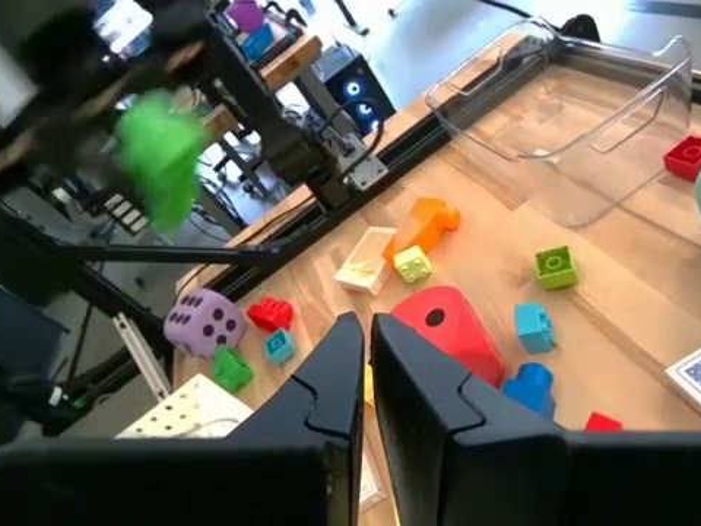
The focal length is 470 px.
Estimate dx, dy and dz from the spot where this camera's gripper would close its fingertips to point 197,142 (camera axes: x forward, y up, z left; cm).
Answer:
(18.1, 9.3, 10.0)

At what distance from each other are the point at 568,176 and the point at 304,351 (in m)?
0.349

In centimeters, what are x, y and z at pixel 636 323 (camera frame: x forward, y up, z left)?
(39.1, -4.9, -23.0)

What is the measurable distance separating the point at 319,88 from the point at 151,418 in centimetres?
158.5

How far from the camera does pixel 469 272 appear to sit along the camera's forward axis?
52.4 centimetres

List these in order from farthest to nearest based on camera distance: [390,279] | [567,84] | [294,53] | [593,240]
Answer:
[294,53] > [567,84] > [390,279] > [593,240]

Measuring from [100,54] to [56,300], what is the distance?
3755 mm

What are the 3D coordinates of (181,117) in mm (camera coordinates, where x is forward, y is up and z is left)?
(289, 90, 105)

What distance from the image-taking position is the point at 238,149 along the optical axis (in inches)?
116.95

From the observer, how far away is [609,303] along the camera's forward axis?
1.359 ft

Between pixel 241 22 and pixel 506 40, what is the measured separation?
1501 mm

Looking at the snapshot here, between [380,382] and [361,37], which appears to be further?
[361,37]

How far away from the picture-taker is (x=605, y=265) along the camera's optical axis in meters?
0.439

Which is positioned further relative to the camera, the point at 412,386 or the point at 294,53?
the point at 294,53

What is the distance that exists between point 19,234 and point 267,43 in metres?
1.406

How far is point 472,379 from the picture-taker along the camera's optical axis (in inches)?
2.93

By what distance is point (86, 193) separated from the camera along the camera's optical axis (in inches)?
65.83

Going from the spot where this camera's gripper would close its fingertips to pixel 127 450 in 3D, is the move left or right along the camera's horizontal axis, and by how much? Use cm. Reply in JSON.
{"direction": "left", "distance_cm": 2.2}

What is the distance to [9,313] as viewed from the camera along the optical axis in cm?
305.2

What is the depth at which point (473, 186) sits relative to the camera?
613 millimetres

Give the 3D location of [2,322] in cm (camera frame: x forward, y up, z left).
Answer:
(294.9, -38.2, 225.0)

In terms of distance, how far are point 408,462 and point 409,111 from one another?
810mm

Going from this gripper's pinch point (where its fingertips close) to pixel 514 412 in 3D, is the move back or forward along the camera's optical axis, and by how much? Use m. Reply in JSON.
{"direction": "back", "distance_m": 0.046}

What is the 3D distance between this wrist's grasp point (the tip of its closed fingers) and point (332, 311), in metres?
0.498

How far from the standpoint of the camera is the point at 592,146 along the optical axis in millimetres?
424

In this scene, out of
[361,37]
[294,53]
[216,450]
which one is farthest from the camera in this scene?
[361,37]
